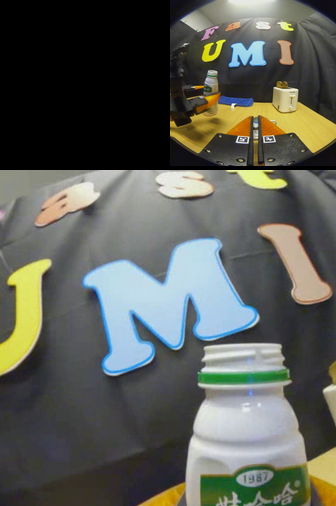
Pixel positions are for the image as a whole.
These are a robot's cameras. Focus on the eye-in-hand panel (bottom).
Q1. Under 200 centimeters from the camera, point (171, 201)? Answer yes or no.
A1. Yes.

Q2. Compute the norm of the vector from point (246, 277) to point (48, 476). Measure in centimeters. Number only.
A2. 74.7

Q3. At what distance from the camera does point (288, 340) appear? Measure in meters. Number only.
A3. 0.603

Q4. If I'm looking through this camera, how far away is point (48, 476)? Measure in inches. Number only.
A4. 19.8

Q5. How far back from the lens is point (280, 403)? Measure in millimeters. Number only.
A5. 96

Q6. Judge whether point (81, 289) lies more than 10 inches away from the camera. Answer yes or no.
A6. Yes.

